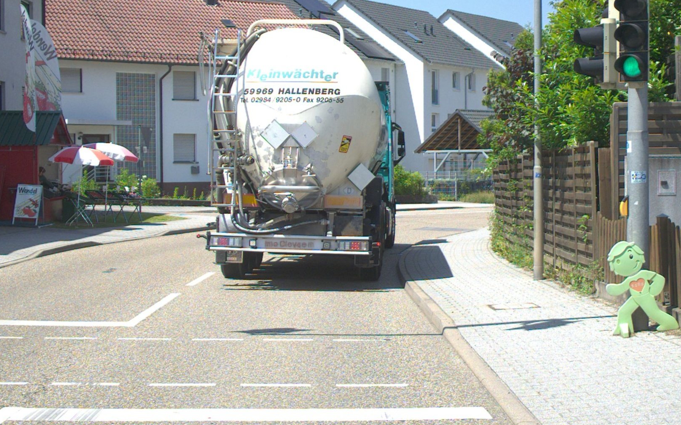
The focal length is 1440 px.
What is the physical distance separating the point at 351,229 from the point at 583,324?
21.3ft

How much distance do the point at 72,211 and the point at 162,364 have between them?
29.3 metres

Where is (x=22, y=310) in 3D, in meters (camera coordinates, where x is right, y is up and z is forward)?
(-3.70, -1.14, 16.88)

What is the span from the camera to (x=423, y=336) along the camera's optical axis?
578 inches

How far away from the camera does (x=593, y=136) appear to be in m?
17.7

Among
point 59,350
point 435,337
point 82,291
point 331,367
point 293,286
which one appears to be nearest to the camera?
point 331,367

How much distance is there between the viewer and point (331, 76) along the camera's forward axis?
2009 cm

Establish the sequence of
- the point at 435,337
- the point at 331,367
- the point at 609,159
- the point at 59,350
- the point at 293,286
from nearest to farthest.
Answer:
the point at 331,367
the point at 59,350
the point at 435,337
the point at 609,159
the point at 293,286

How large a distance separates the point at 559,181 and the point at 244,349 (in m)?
8.83

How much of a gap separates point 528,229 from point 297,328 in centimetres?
1009

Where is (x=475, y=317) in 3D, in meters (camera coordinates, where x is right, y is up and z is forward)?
(1.43, -1.11, 15.36)

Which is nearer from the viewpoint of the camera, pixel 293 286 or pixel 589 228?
pixel 589 228

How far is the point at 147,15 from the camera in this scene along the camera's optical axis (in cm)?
6532

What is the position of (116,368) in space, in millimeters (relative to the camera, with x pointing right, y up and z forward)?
(-1849, -1283, 11933)

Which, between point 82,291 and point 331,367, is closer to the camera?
point 331,367

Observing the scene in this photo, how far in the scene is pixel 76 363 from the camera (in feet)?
40.0

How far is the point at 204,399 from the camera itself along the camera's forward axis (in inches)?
407

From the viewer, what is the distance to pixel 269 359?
42.3 ft

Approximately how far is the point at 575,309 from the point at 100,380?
6421 mm

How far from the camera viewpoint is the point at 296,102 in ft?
65.7

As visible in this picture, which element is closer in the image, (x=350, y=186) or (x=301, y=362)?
(x=301, y=362)

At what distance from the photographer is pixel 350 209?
67.7ft

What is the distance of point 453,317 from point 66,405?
629cm
